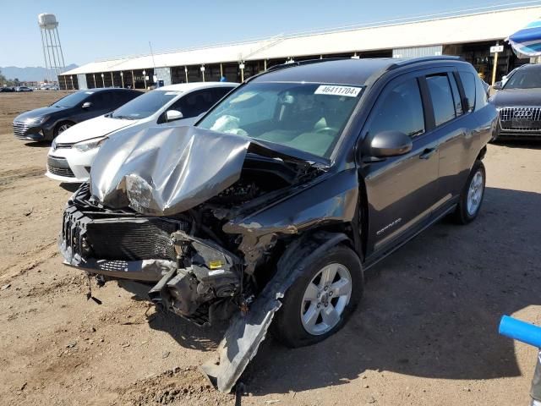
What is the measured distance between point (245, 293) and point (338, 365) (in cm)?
84

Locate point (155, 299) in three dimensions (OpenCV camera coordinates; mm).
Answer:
(-717, 596, 2648)

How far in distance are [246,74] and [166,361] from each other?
47849 millimetres

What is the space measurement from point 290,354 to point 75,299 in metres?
2.07

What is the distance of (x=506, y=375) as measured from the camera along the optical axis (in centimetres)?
279

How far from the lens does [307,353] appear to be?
9.82 ft

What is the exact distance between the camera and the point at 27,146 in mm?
12062

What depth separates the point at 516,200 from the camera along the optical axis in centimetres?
617

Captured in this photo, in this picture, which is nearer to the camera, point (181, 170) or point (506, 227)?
point (181, 170)

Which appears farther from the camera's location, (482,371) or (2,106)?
(2,106)

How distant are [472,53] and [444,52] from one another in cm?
309

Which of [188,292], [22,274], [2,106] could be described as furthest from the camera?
[2,106]

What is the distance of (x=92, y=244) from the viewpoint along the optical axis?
3.06 meters

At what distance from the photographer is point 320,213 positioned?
285cm

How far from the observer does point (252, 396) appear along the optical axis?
265 centimetres

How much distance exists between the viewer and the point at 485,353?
3.00 metres

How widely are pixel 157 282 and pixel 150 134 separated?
1.07 metres

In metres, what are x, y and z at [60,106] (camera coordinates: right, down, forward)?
(-5.92, -2.70, 12.02)

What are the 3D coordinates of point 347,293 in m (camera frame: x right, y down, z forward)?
(0.58, 0.68, 3.24)

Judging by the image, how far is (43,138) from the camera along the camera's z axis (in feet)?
38.2

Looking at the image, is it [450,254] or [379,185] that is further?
[450,254]

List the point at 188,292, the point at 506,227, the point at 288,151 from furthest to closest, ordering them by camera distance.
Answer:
the point at 506,227 > the point at 288,151 > the point at 188,292

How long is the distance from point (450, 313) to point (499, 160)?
6480mm
